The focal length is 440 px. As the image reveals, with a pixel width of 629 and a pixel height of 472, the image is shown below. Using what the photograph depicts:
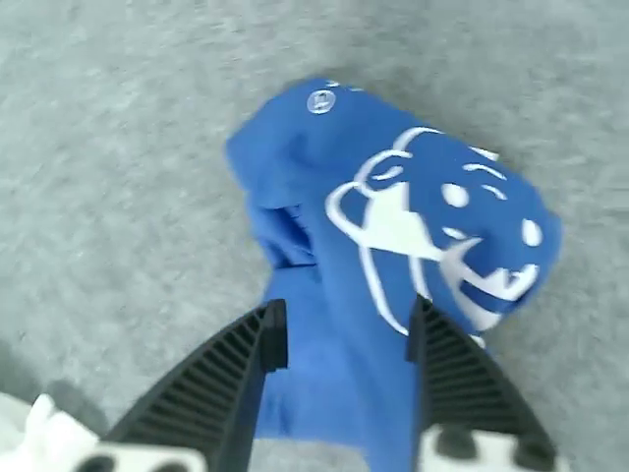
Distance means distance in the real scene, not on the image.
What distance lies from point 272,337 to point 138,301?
7.03 inches

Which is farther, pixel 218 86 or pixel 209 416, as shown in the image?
pixel 218 86

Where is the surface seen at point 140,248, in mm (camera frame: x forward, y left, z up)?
(271, 105, -7)

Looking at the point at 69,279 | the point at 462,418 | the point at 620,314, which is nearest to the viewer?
the point at 462,418

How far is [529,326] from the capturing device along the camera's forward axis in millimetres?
248

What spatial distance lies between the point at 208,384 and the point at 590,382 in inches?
9.26

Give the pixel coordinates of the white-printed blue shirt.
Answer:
(296,166)

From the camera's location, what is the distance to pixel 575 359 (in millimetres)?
245

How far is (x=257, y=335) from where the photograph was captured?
11.4cm

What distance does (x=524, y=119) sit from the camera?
24.8cm

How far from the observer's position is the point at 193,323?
0.268 m

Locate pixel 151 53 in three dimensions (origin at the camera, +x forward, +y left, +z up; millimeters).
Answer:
(271, 98, 111)

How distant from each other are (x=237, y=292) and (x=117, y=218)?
0.286ft

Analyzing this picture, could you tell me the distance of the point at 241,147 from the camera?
0.777 ft

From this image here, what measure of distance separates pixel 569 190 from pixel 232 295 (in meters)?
0.200

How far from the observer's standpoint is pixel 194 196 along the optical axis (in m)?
0.268

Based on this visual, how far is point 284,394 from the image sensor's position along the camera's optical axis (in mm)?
248

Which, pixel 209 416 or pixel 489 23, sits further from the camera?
pixel 489 23
